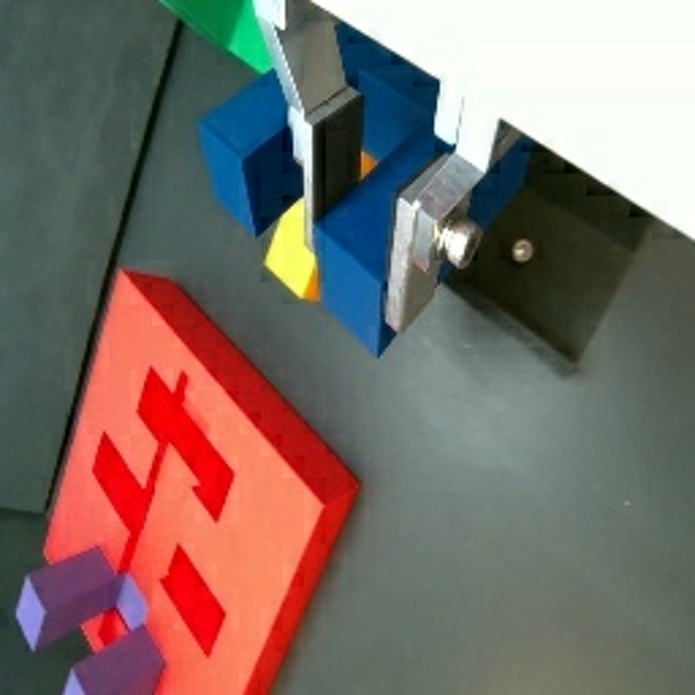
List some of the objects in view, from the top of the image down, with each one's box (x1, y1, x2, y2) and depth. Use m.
- yellow block: [266, 198, 320, 301]; 0.287 m
- red board with slots: [46, 271, 358, 695]; 0.324 m
- purple block: [16, 548, 122, 649]; 0.312 m
- purple block: [117, 573, 147, 630]; 0.355 m

